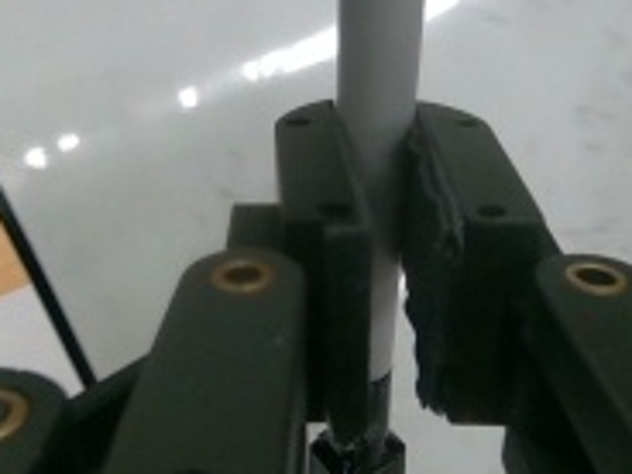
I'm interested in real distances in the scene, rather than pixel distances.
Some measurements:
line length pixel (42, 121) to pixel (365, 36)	3.4 inches
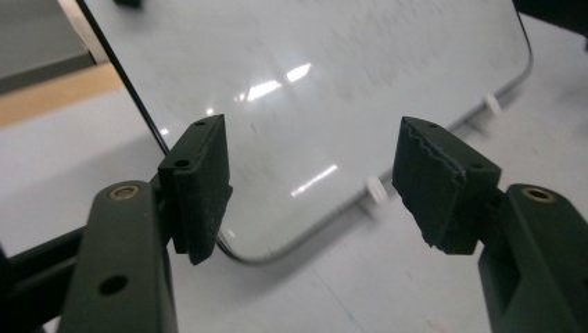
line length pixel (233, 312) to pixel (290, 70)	6.6 inches
